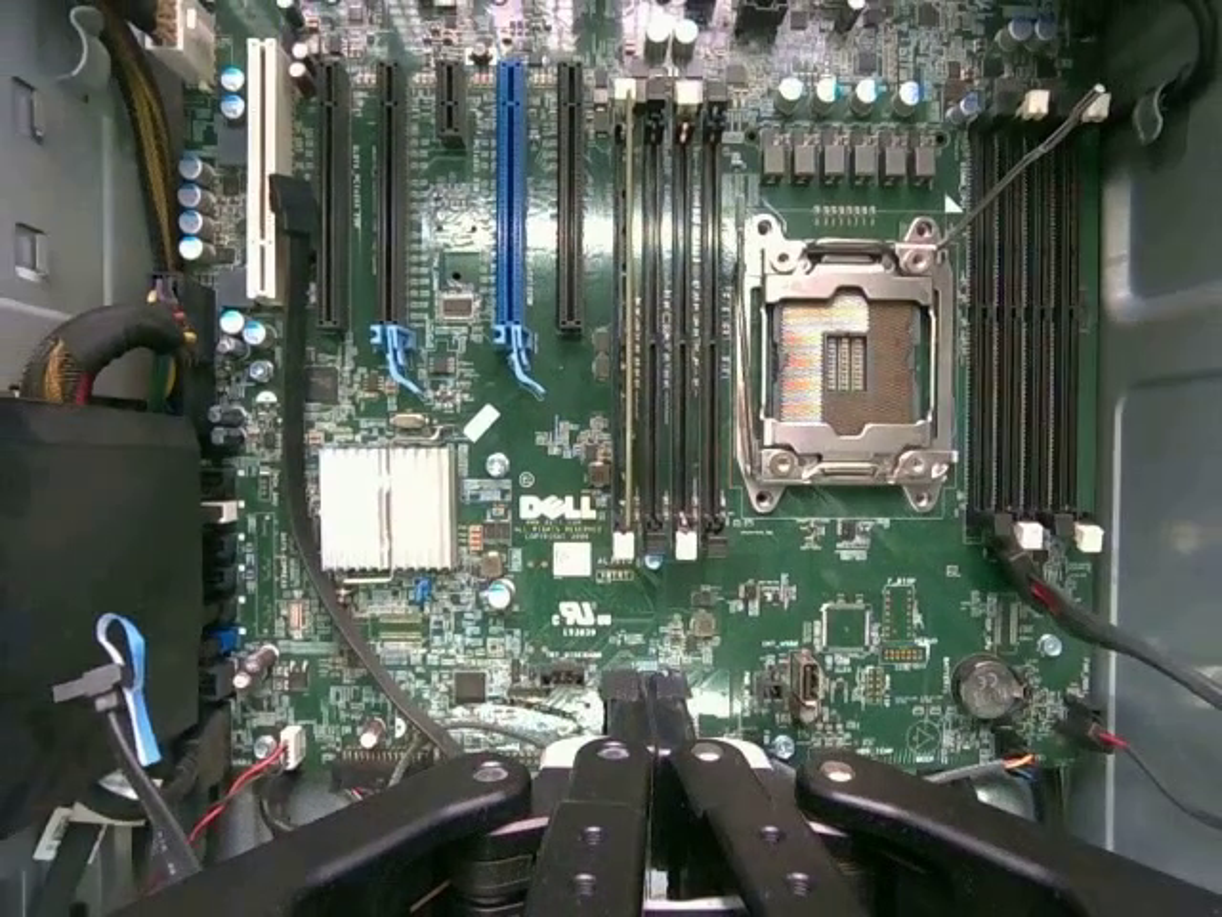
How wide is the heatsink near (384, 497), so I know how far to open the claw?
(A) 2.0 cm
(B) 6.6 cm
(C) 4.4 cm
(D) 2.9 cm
C
